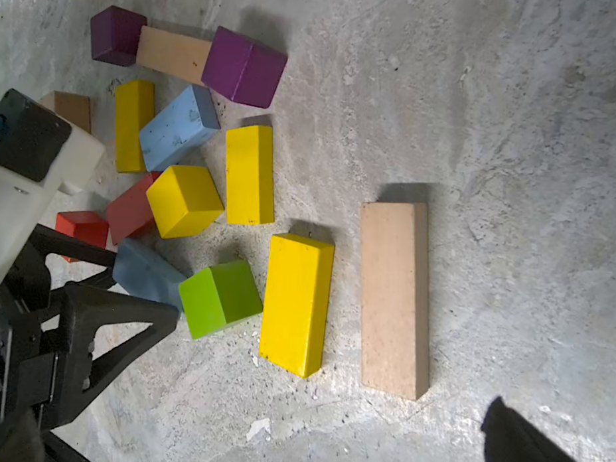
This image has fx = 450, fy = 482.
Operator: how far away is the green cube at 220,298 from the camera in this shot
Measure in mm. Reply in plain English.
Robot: The estimated depth of the green cube at 220,298 from the camera is 236mm.
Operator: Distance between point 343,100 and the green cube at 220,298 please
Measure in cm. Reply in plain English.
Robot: The Euclidean distance from point 343,100 to the green cube at 220,298 measures 11.3cm.
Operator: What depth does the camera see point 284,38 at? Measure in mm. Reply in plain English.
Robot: Point 284,38 sits 236mm from the camera.
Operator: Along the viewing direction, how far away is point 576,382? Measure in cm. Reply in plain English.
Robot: The distance from the camera to point 576,382 is 17.9cm.
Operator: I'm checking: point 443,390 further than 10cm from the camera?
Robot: yes
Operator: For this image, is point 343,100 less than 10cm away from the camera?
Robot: no
